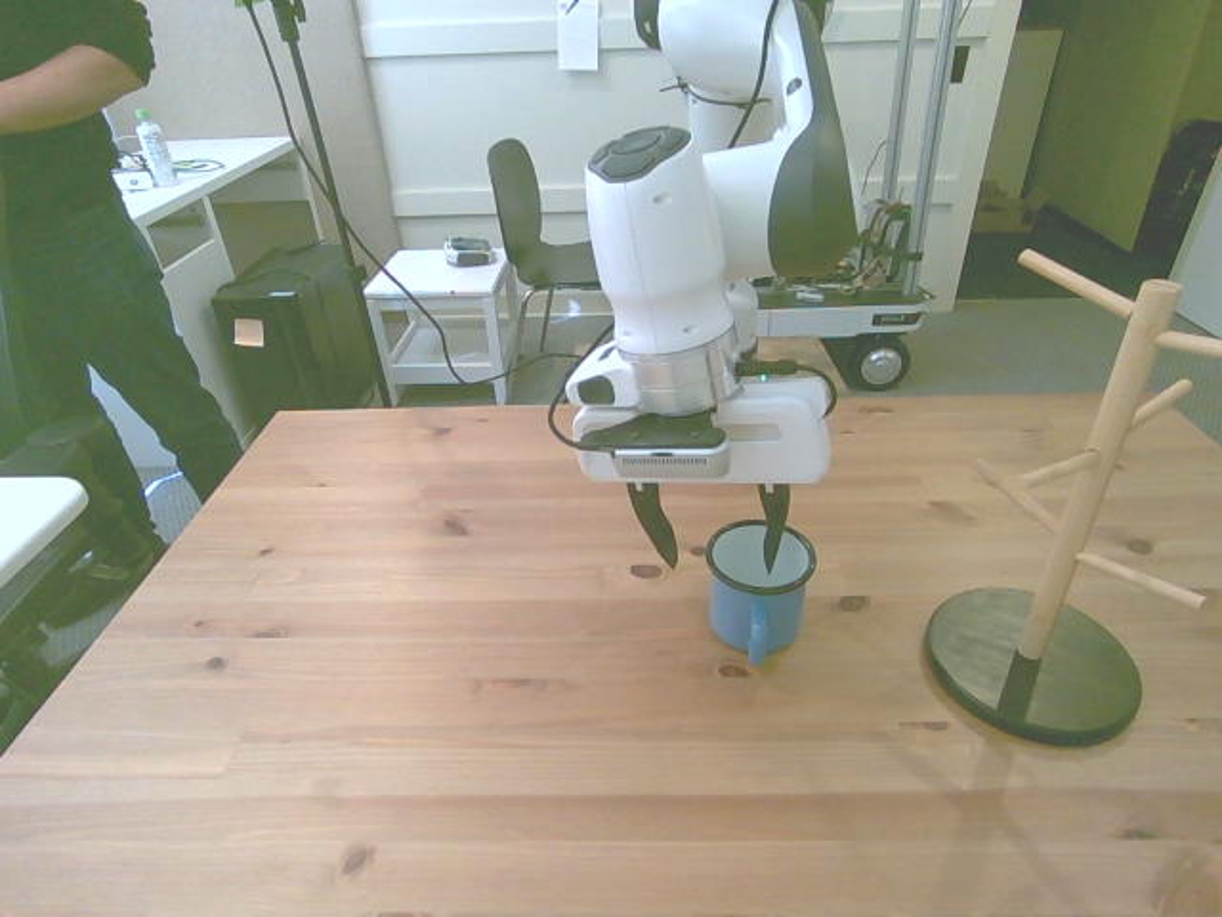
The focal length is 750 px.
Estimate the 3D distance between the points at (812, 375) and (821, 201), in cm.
11.6
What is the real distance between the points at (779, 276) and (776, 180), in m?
0.071
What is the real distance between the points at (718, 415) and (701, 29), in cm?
33.6
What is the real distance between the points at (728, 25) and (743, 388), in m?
0.311
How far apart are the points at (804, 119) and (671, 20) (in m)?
0.185
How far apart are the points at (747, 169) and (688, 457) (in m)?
0.213
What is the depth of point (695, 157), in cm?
47.7
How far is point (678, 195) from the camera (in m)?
0.464
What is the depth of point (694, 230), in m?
0.475
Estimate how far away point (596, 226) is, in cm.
48.6
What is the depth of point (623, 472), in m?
0.615
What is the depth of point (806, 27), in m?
0.588
